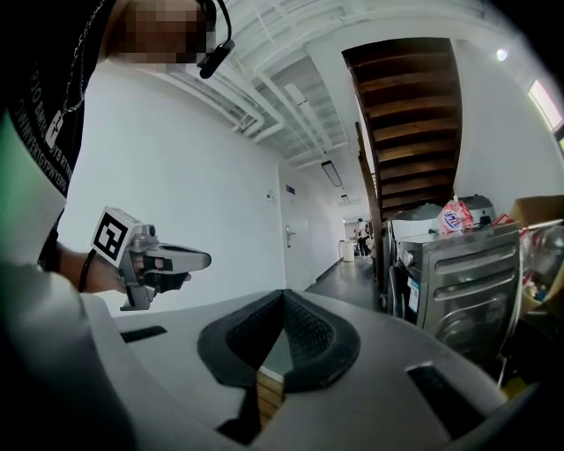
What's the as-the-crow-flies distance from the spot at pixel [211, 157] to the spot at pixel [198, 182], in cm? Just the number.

31.3

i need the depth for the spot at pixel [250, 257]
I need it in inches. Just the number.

52.1

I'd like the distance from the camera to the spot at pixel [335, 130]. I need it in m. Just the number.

1.805

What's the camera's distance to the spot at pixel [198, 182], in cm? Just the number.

96.4

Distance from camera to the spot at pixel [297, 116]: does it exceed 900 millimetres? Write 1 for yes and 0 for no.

1

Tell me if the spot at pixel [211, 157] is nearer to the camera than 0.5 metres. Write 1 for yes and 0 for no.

0

